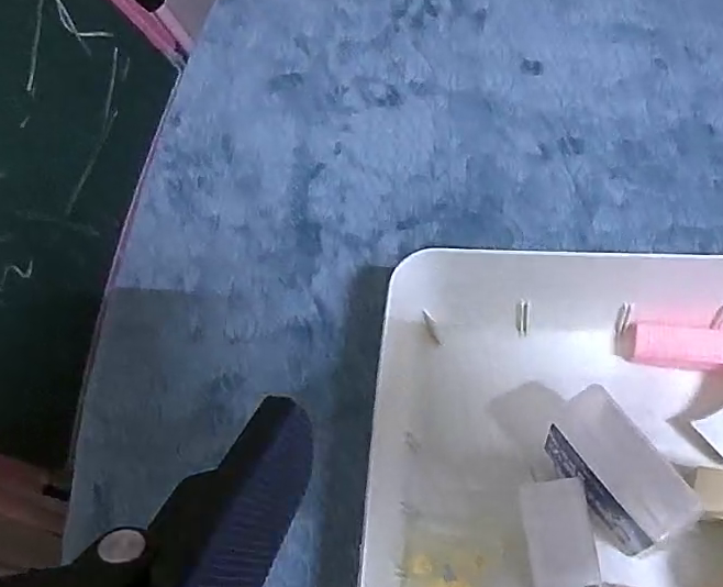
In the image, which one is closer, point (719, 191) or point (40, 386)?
point (719, 191)

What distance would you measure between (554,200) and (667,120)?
0.375ft

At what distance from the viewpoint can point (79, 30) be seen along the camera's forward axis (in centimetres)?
61.5

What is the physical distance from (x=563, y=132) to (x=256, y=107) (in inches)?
9.45

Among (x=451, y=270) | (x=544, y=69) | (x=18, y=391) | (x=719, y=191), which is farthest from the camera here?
(x=18, y=391)

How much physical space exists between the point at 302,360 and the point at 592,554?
20.8 centimetres

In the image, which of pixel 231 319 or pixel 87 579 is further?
pixel 231 319

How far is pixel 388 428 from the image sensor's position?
319 mm

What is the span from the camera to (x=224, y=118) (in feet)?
1.713

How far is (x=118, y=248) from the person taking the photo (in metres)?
0.660

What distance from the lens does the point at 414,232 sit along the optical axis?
441mm

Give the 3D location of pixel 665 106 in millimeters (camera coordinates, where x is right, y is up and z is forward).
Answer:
(222, 139, 451)

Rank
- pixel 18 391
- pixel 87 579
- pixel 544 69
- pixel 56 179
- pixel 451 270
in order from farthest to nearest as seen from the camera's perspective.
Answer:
pixel 56 179 > pixel 18 391 > pixel 544 69 > pixel 451 270 > pixel 87 579

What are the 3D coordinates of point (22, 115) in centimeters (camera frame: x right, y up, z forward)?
(-32.3, 15.1, 55.8)

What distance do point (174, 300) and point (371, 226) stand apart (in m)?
0.146

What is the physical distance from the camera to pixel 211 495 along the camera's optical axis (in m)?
0.094

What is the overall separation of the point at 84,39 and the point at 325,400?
1.535 ft

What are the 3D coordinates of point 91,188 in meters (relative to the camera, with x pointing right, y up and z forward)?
(-0.273, 0.096, 0.633)

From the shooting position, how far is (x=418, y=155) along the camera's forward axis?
1.541 feet

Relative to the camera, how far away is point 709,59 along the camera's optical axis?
18.27 inches

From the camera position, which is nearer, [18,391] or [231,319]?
[231,319]

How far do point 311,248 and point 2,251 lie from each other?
0.981 ft

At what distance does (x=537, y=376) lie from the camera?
38.1 cm
